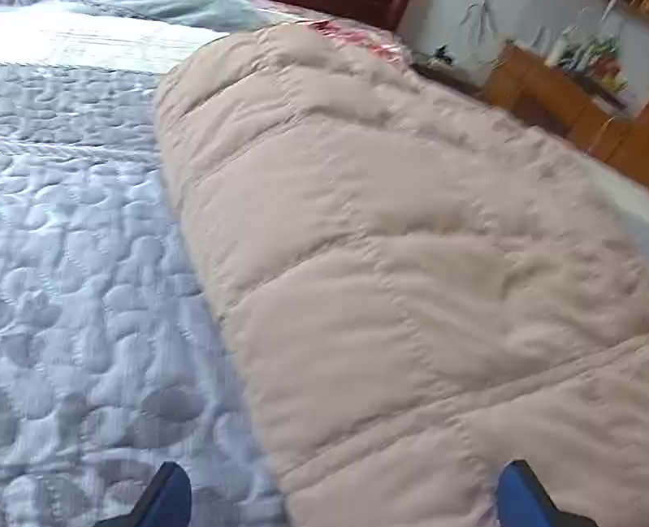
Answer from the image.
the surface at x=105, y=195 to the surface at x=42, y=104 straight line: 13.2 cm
Euclidean the surface at x=172, y=308–the surface at x=616, y=331: 18.4 cm
distance from camera to the surface at x=119, y=374: 17.8 cm
